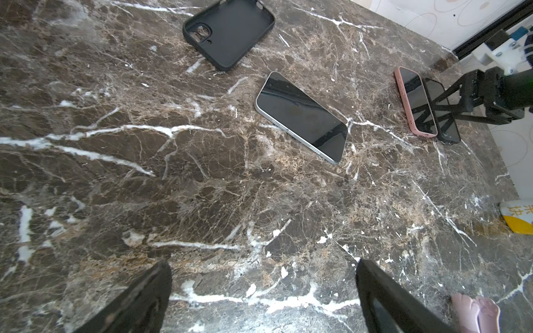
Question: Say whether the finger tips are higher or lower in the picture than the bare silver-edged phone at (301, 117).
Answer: Lower.

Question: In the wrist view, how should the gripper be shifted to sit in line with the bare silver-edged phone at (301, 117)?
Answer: Right 5.6cm; up 2.7cm.

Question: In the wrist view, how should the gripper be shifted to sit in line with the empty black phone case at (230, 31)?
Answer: Left 4.5cm; up 13.0cm.

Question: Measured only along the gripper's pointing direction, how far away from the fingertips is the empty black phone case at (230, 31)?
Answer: 26.4cm.

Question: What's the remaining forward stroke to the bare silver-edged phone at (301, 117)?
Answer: 20.5cm.

